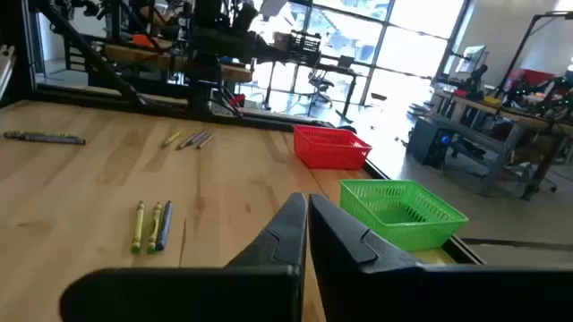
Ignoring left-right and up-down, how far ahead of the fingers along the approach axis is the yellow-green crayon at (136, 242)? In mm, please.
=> 158 millimetres.
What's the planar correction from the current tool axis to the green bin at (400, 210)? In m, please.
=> 0.180 metres to the right, 0.192 metres down.
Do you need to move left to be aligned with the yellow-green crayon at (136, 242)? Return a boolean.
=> True
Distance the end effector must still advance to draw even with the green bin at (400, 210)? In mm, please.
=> 326 millimetres.
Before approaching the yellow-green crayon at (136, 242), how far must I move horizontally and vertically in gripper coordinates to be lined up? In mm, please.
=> 167 millimetres to the left, 133 millimetres down.
